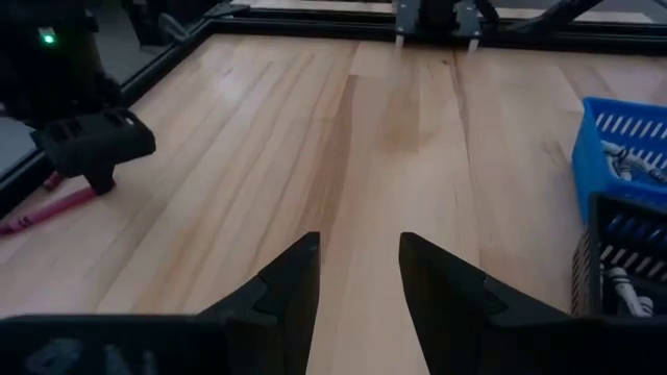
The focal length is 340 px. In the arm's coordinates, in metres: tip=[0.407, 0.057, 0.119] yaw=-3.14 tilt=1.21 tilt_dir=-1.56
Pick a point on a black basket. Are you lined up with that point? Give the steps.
Black basket: at (623, 239)
Spot straight below the gripper: below the picture
Gap right in the picture ≈ 0.175 m
Gap up in the picture ≈ 0.075 m
Picture right, in the arm's axes = (cos(yaw), sin(yaw)) = (cos(-3.14), sin(-3.14)) = (-1.000, -0.002)
Picture up, in the arm's axes = (-sin(yaw), cos(yaw)) = (0.002, -1.000)
Move = gap right × picture right + gap up × picture up = 0.175 × (-1.000, -0.002) + 0.075 × (0.002, -1.000) = (-0.175, -0.075) m
New position = tip + move = (0.407, 0.057) + (-0.175, -0.075) = (0.232, -0.018) m
Distance to move = √((-0.175)² + (-0.075)²) = 0.190 m
Lined up (within 0.02 m)? 0.190 ≥ 0.02, so no
